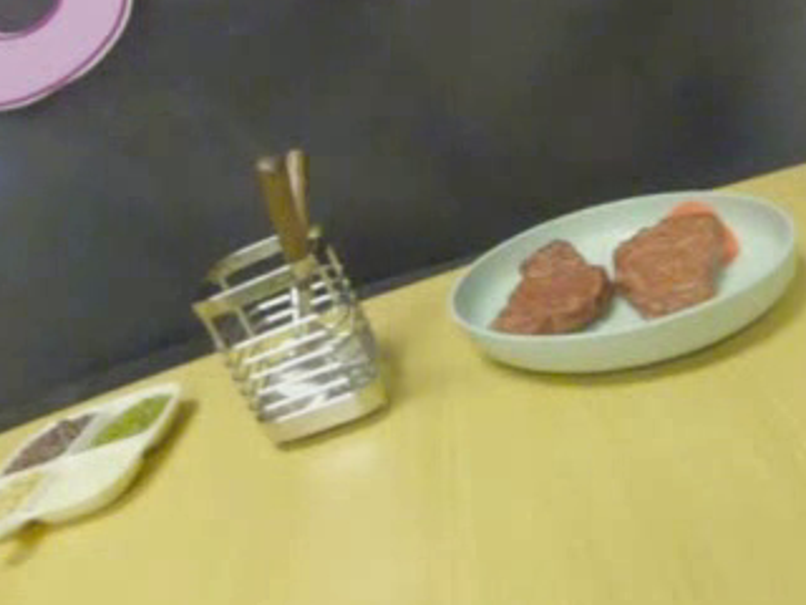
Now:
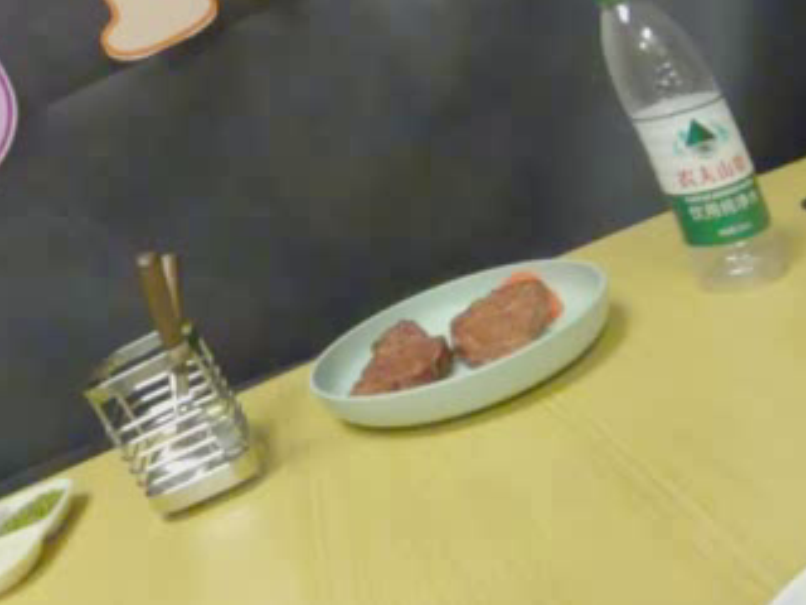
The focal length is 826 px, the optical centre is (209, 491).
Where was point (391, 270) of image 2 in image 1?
[546, 182]
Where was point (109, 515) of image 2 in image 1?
[217, 432]
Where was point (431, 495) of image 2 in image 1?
[580, 464]
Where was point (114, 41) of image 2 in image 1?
out of view
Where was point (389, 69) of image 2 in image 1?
out of view
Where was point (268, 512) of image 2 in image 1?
[392, 455]
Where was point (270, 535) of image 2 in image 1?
[392, 484]
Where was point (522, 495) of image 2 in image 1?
[684, 482]
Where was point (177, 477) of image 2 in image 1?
[293, 404]
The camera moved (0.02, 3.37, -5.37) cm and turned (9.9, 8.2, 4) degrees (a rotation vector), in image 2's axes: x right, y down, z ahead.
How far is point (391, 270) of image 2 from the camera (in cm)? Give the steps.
Match in image 1: (546, 182)
Lens distortion: too large to triangulate
Depth ≈ 78.7 cm
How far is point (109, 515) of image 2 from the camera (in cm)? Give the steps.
Match in image 1: (217, 432)
Lens distortion: too large to triangulate
Depth ≈ 59.6 cm
